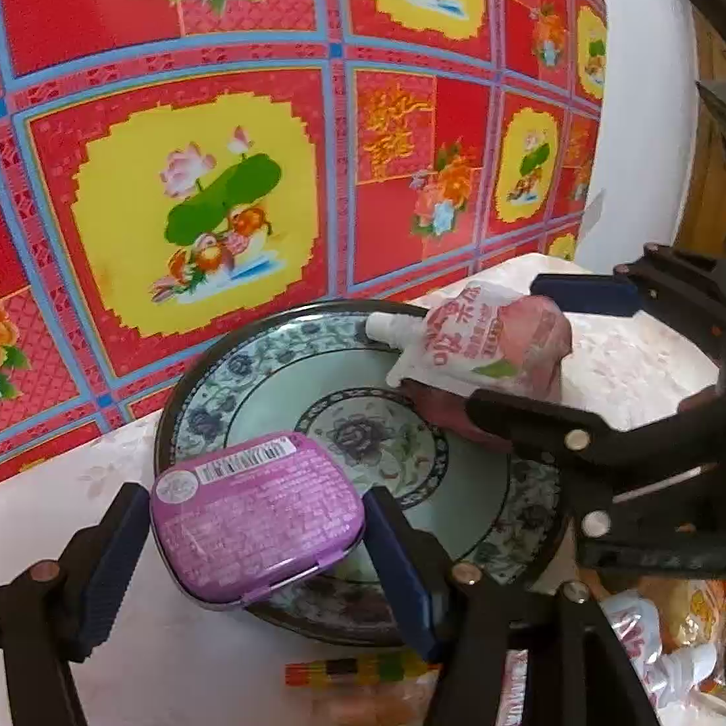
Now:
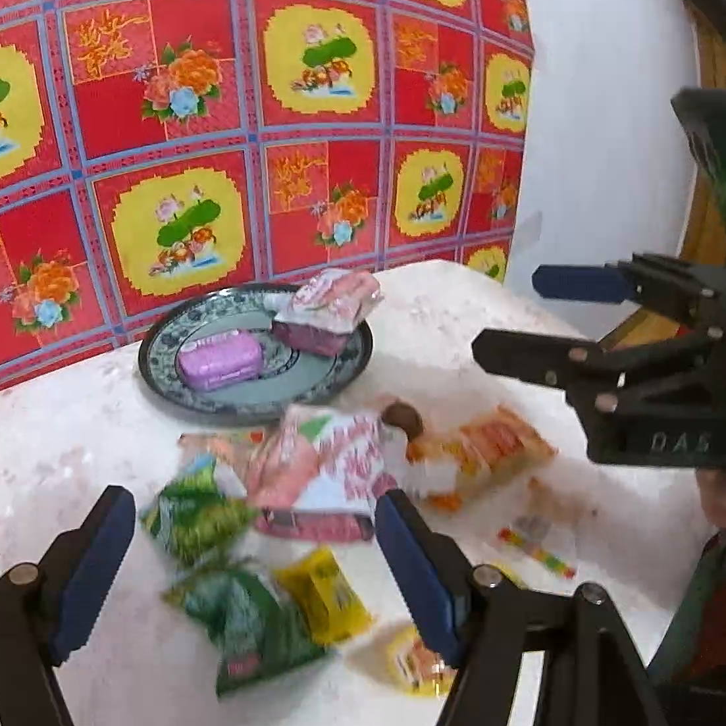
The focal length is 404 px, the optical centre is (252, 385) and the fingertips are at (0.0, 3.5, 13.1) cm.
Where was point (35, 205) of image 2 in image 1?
out of view
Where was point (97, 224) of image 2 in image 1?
[43, 208]
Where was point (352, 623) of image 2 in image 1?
out of view
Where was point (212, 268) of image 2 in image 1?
[264, 280]
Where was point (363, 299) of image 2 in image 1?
[560, 353]
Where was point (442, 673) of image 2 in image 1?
out of view
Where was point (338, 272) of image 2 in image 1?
[500, 291]
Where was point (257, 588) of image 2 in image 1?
out of view
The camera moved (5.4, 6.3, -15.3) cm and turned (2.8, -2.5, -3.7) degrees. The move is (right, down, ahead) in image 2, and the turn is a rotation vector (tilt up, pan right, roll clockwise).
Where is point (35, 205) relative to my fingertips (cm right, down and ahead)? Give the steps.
Same point in image 1: out of view, so can't triangulate
Depth: about 25.4 cm
Right of the camera: about -16.6 cm
Down from the camera: about -13.8 cm
Offset = (right, down, depth) - fingertips = (-16.6, -13.8, 25.4) - (0.0, 3.5, 13.1) = (-16.6, -17.3, 12.3) cm
Between the fingers? no
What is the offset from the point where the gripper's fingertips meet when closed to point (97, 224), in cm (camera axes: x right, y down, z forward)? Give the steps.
Same point in image 1: (43, 208)
Lens distortion: too large to triangulate
Depth: about 28.7 cm
Right of the camera: about -12.4 cm
Down from the camera: about -12.9 cm
Offset = (right, down, depth) - fingertips = (-12.4, -12.9, 28.7) - (0.0, 3.5, 13.1) = (-12.4, -16.4, 15.6) cm
Between the fingers? no
